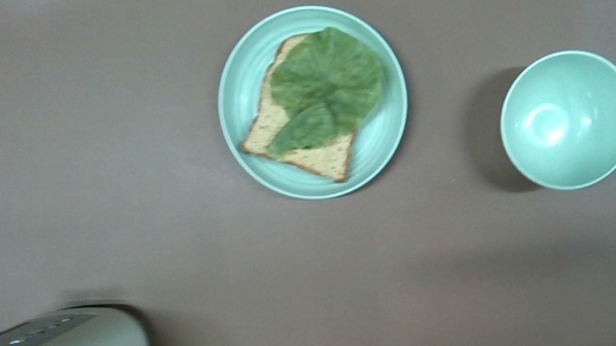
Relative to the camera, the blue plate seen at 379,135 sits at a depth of 0.494 meters.
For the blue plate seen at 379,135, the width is 0.199 meters.
